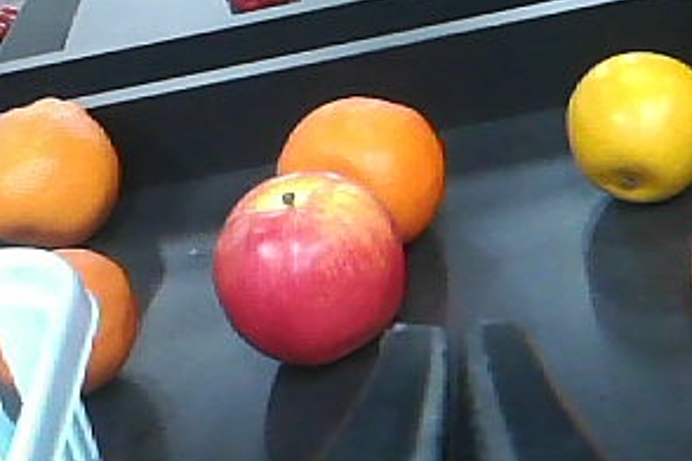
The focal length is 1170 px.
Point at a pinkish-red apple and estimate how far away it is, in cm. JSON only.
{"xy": [311, 262], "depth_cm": 56.4}
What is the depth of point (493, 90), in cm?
81.1
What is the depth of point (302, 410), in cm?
57.3
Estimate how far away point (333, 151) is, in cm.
65.2
